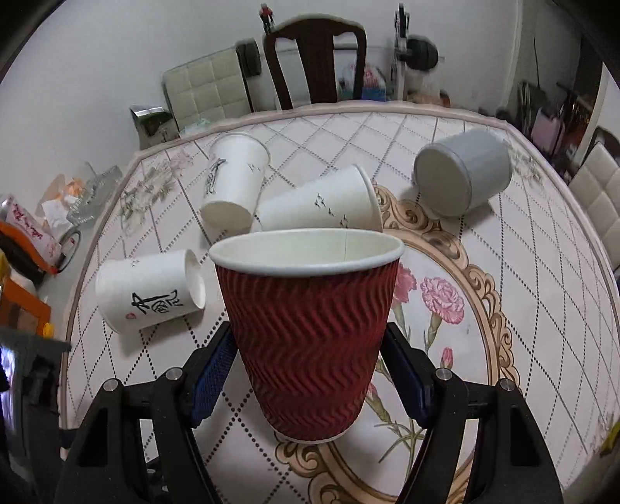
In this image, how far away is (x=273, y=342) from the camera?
0.079 m

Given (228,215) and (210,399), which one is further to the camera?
(228,215)

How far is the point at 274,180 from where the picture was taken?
281mm

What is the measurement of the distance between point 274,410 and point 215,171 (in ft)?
0.691

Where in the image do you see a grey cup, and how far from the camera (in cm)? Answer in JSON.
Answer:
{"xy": [460, 178], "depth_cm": 17.3}

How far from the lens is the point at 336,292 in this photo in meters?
0.071

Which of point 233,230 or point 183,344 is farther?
point 233,230

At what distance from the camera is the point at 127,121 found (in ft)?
1.960

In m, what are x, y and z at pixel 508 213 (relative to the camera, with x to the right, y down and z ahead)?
(0.260, -0.064, 0.224)

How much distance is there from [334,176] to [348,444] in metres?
0.205

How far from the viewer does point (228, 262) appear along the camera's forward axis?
0.075m

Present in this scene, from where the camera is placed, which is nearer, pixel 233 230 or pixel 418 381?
pixel 418 381

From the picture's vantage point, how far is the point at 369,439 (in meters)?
0.136

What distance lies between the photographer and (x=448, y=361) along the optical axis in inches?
6.17

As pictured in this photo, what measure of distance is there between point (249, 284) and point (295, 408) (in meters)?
0.061

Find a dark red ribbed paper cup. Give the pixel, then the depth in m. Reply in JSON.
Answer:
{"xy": [305, 333], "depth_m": 0.075}

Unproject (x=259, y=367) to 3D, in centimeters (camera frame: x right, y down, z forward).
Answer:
(-2.0, 4.2, 8.8)

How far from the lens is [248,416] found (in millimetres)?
153

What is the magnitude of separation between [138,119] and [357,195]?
0.994 m
